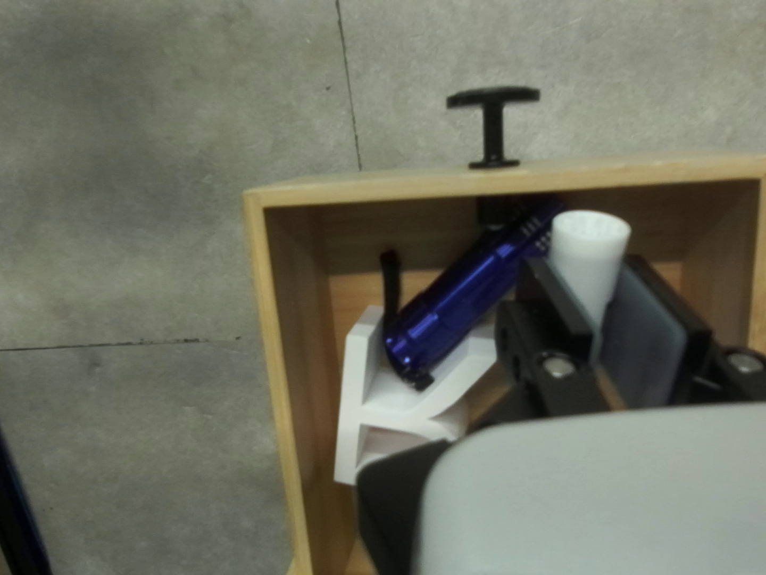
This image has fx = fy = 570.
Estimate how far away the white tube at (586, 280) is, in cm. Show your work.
True size ≈ 1.7 cm
Edge pixels: (552, 271), (614, 288)
Apparent size = √((614 - 552)² + (288 - 271)²) = 64 px
Distance from the camera = focal length · true size / apparent size = 570 · 1.7 / 64 = 15.1 cm
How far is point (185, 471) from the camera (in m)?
0.437
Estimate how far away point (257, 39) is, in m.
0.307
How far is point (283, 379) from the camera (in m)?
0.201
